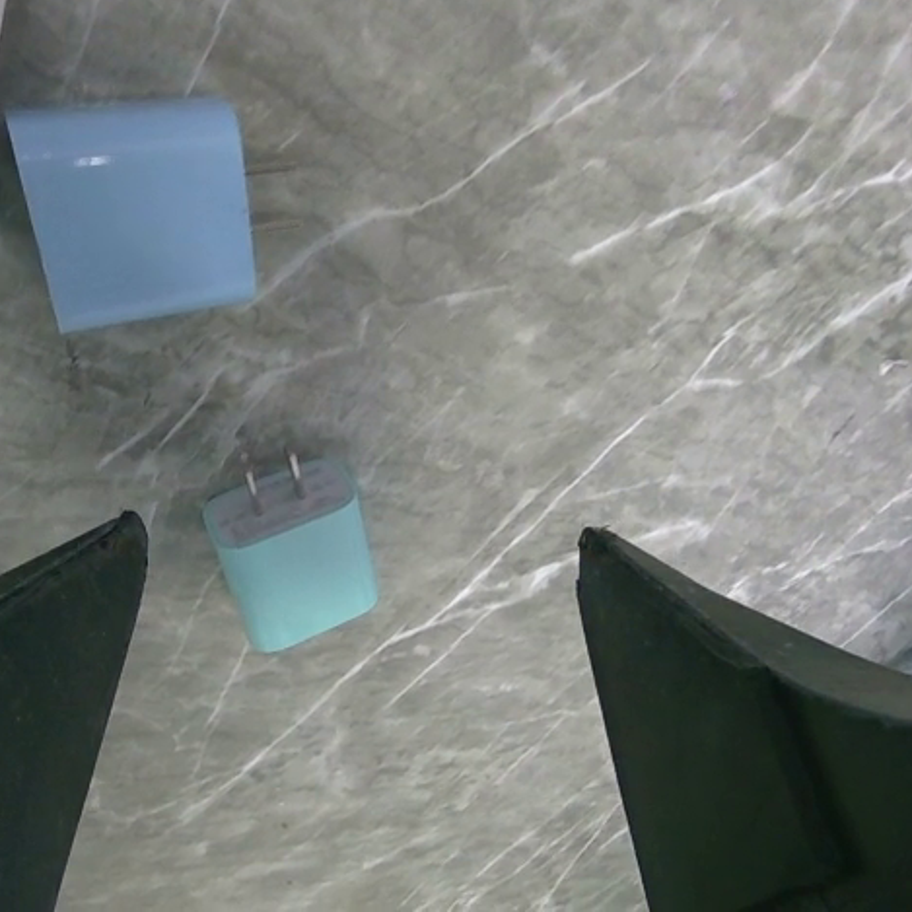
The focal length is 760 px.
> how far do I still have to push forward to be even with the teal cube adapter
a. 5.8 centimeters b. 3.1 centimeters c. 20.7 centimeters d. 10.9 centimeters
b. 3.1 centimeters
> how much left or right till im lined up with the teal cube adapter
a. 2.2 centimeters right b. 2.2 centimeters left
b. 2.2 centimeters left
